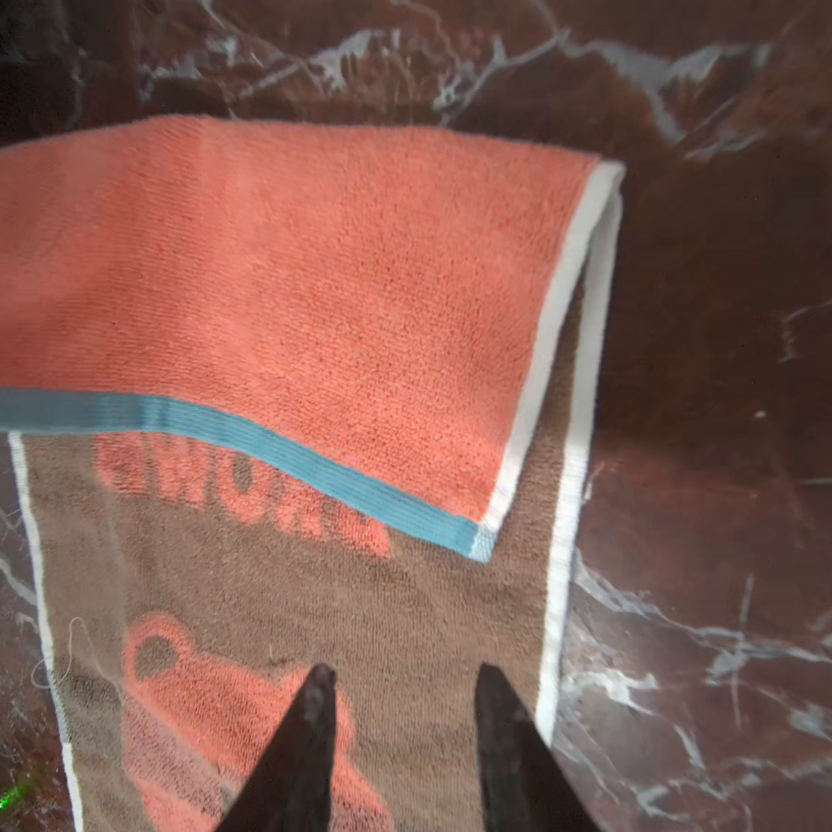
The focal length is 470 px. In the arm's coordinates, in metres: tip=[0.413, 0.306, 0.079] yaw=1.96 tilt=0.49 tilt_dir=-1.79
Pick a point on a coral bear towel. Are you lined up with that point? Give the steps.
Coral bear towel: at (299, 296)
Spot straight below the gripper: (469, 554)
Gap right in the image ~ -0.057 m
Gap up in the image ~ 0.074 m
Image right, in the arm's axes = (cos(yaw), sin(yaw)) = (cos(1.96), sin(1.96)) = (-0.379, 0.925)
Image up, in the arm's axes = (-sin(yaw), cos(yaw)) = (-0.925, -0.379)
Move = gap right * image right + gap up * image up = -0.057 * (-0.379, 0.925) + 0.074 * (-0.925, -0.379) = (-0.047, -0.081) m
Goal = tip + move = (0.413, 0.306) + (-0.047, -0.081) = (0.366, 0.225) m
Distance to move = sqrt((-0.047)**2 + (-0.081)**2) = 0.094 m
Lined up (within 0.02 m)? 0.094 >= 0.02, so no
